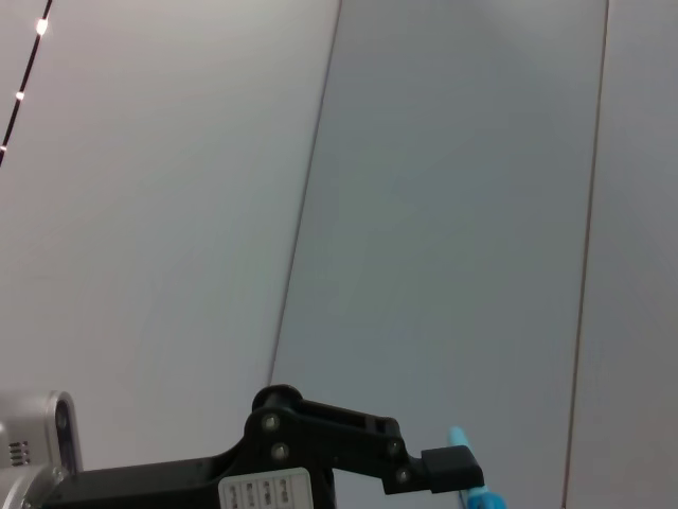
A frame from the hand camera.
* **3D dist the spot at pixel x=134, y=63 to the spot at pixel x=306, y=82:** 0.23m
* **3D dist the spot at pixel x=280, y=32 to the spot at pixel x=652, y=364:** 0.62m
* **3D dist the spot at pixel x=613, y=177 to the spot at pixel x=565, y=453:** 0.23m
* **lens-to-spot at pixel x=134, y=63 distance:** 0.74m
